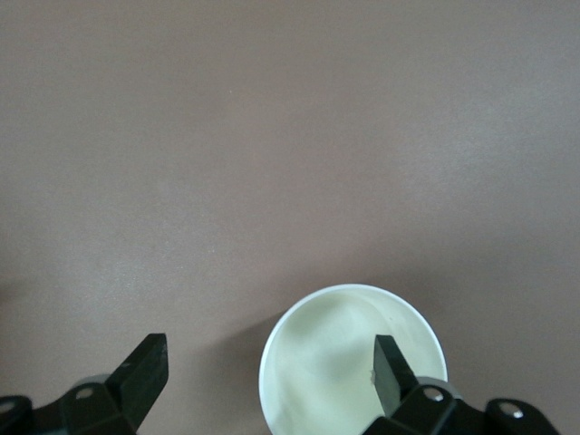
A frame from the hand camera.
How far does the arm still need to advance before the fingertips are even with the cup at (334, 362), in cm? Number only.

5.1

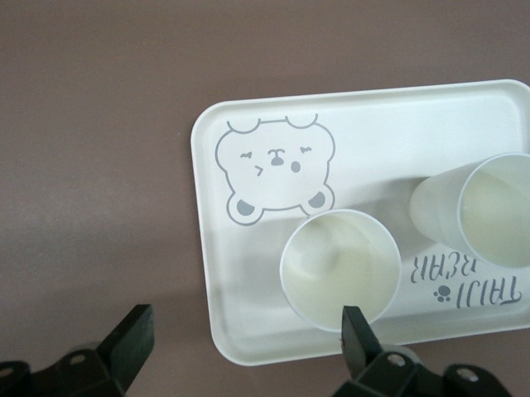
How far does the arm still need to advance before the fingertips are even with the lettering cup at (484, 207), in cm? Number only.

11.3

